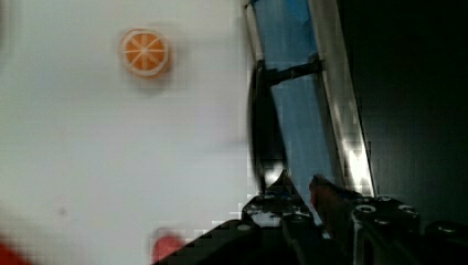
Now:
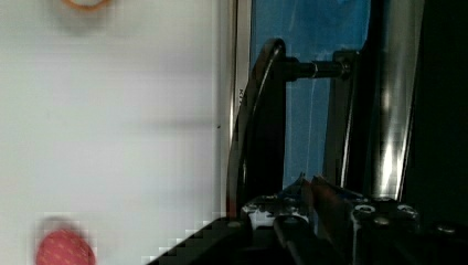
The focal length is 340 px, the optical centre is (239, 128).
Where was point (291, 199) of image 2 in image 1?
on the gripper
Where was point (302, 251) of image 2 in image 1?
on the gripper
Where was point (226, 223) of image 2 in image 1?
on the gripper
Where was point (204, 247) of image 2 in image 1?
on the gripper
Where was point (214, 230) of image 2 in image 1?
on the gripper
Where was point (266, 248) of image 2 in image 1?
on the gripper
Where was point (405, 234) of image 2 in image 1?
on the gripper
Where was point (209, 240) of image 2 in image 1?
on the gripper
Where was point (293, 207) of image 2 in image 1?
on the gripper
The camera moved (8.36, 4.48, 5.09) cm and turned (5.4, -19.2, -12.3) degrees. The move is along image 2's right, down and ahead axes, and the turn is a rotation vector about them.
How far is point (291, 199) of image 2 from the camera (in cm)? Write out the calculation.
In image 1: it moves with the camera, so can't triangulate
Depth by eye ≈ 14.0 cm
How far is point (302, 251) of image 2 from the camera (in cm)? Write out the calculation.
In image 1: it moves with the camera, so can't triangulate
Depth by eye ≈ 8.1 cm
